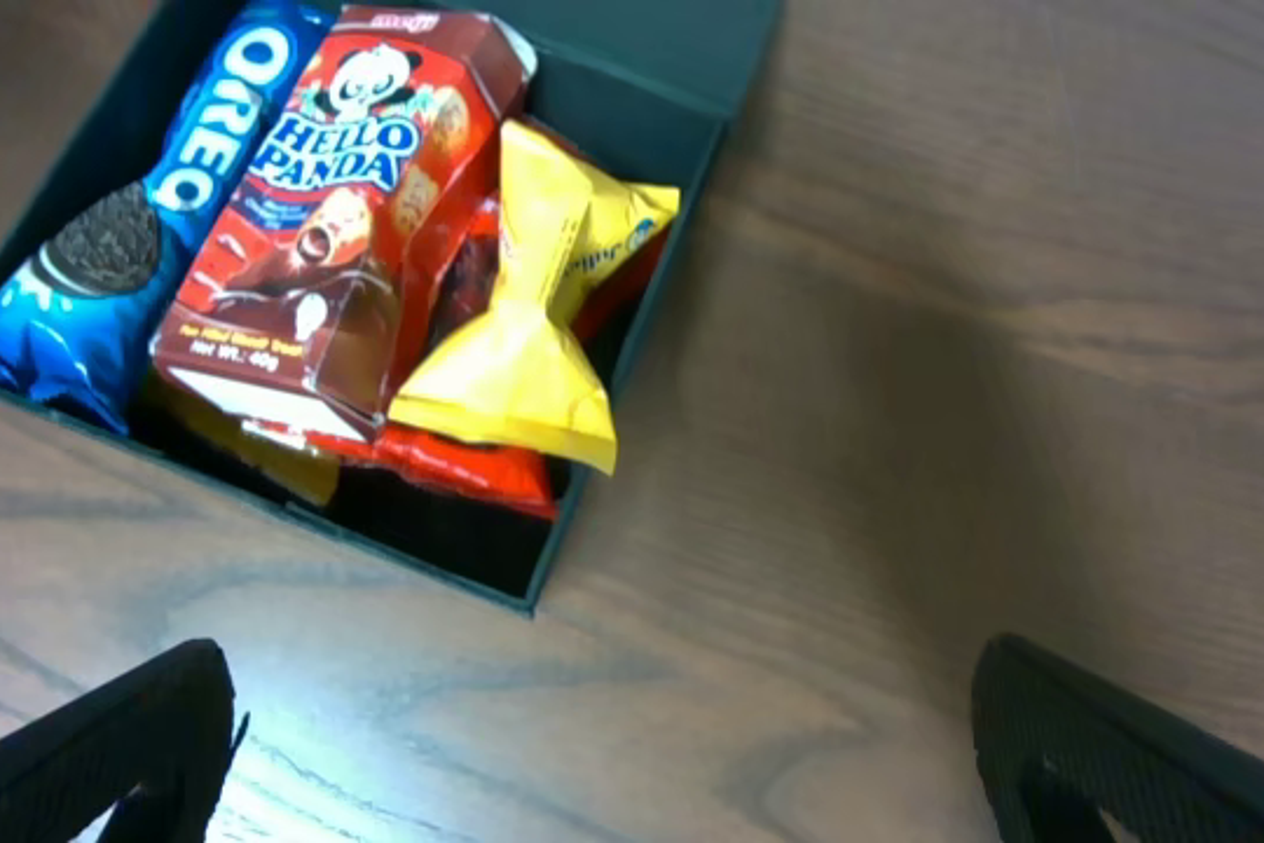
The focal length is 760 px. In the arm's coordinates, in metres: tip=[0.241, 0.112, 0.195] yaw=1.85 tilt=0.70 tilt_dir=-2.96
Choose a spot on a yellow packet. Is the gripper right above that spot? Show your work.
Yellow packet: at (506, 385)
Spot straight below the gripper: (550, 651)
Offset right in the image ≈ -0.015 m
Offset up in the image ≈ 0.074 m
Image right, in the arm's axes = (cos(yaw), sin(yaw)) = (cos(1.85), sin(1.85)) = (-0.276, 0.961)
Image up, in the arm's axes = (-sin(yaw), cos(yaw)) = (-0.961, -0.276)
Move = offset right × image right + offset up × image up = -0.015 × (-0.276, 0.961) + 0.074 × (-0.961, -0.276) = (-0.067, -0.035) m
Goal = tip + move = (0.241, 0.112) + (-0.067, -0.035) = (0.174, 0.077) m
Length of the move = √((-0.067)² + (-0.035)²) = 0.076 m
Lined up (within 0.02 m)? 0.076 ≥ 0.02, so no
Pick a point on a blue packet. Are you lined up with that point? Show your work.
Blue packet: at (52, 340)
Spot straight below the gripper: (550, 651)
Offset right in the image ≈ -0.145 m
Offset up in the image ≈ 0.086 m
Image right, in the arm's axes = (cos(yaw), sin(yaw)) = (cos(1.85), sin(1.85)) = (-0.276, 0.961)
Image up, in the arm's axes = (-sin(yaw), cos(yaw)) = (-0.961, -0.276)
Move = offset right × image right + offset up × image up = -0.145 × (-0.276, 0.961) + 0.086 × (-0.961, -0.276) = (-0.043, -0.163) m
Goal = tip + move = (0.241, 0.112) + (-0.043, -0.163) = (0.198, -0.051) m
Length of the move = √((-0.043)² + (-0.163)²) = 0.169 m
Lined up (within 0.02 m)? 0.169 ≥ 0.02, so no
